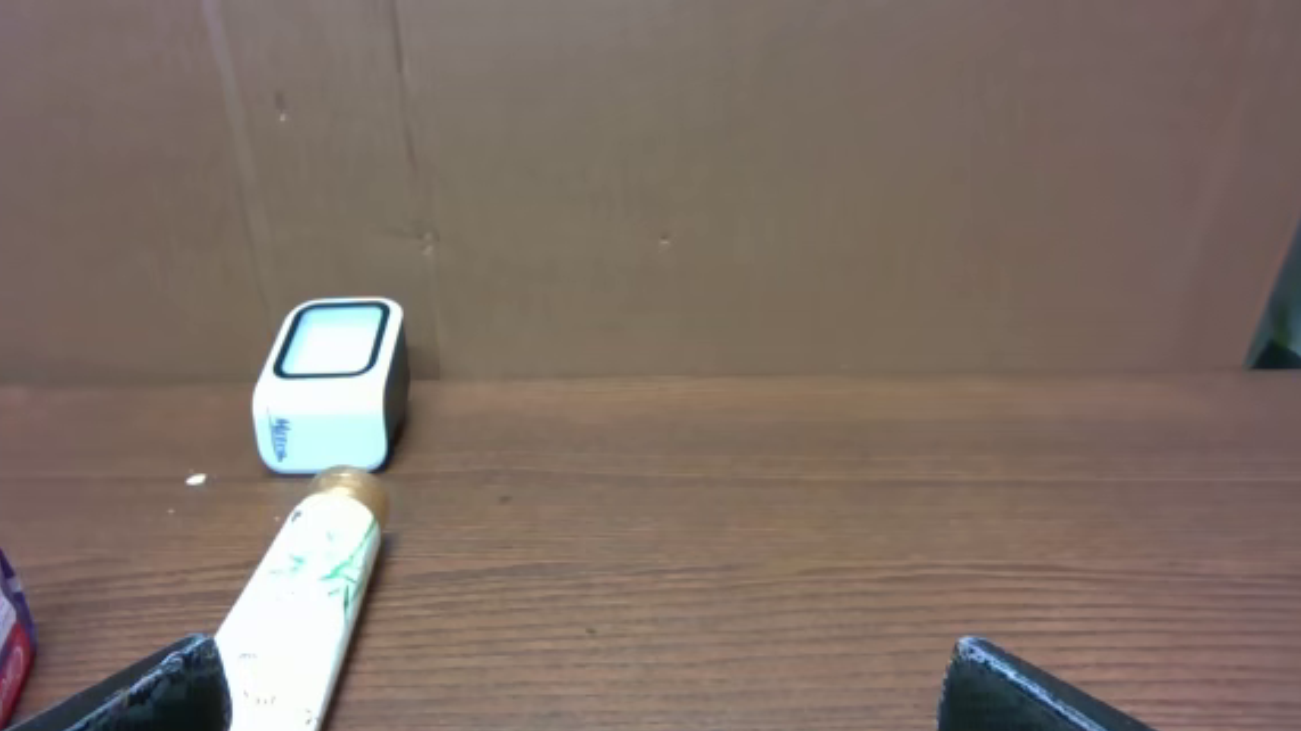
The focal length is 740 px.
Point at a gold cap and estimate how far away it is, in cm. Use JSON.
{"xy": [349, 481], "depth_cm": 42.3}
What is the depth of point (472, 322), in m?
0.639
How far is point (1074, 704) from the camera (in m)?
0.072
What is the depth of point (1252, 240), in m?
0.552
